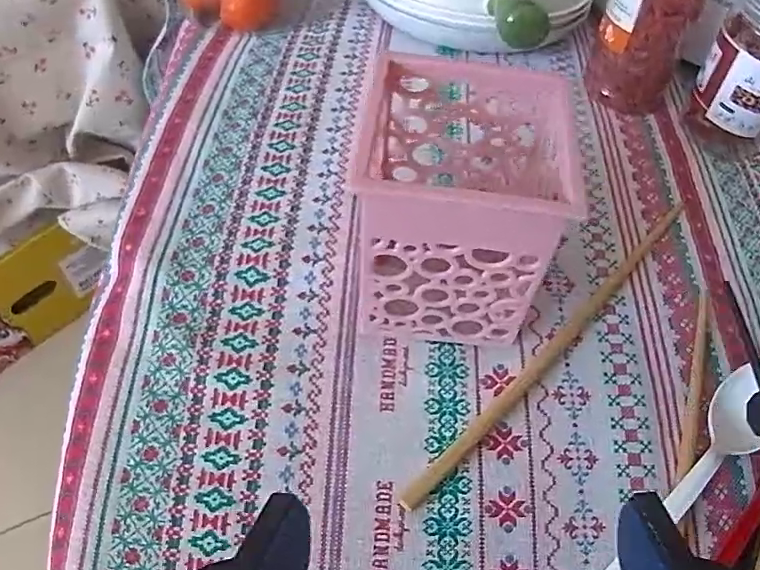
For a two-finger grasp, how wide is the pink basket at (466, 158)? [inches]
Somewhere near 2.9 in.
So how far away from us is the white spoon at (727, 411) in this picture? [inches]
10.5 in, roughly.
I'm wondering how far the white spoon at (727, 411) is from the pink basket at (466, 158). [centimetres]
Looks like 16.6 cm.
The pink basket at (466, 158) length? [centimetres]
It's about 11.7 cm long.
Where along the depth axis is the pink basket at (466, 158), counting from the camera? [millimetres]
That's 259 mm.
